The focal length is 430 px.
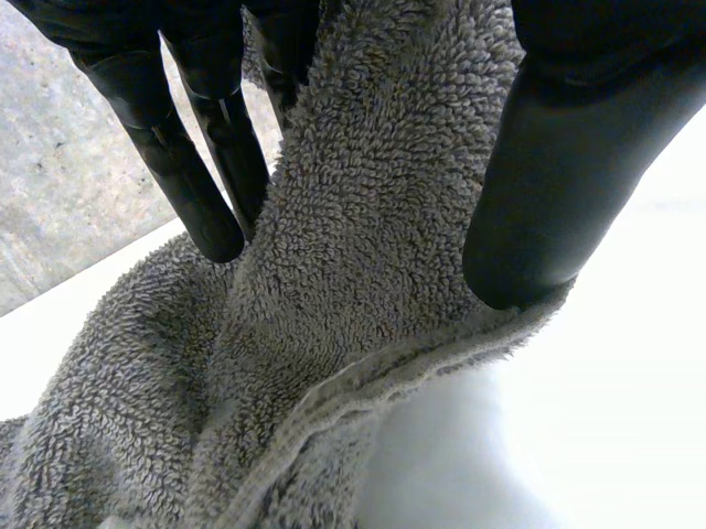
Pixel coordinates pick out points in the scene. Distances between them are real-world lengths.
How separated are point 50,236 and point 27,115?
0.163m

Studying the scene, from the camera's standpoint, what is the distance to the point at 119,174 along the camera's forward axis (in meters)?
0.658

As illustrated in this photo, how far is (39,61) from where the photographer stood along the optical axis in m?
0.576

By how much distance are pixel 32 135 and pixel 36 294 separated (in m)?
0.218

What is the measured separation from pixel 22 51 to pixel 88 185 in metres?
0.183

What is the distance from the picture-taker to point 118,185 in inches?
25.89

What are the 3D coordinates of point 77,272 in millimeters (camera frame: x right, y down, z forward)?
(-404, 7, 628)

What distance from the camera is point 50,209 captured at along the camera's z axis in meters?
0.599

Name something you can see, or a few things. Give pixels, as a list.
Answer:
- towel [353,277]

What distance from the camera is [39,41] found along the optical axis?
575 millimetres

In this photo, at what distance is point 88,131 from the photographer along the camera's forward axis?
0.623 meters

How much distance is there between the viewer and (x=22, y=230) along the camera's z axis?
1.902ft

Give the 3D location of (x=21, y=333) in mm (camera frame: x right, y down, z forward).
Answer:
(-368, 72, 475)

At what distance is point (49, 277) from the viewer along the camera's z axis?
60.5 centimetres

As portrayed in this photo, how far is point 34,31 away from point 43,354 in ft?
1.491
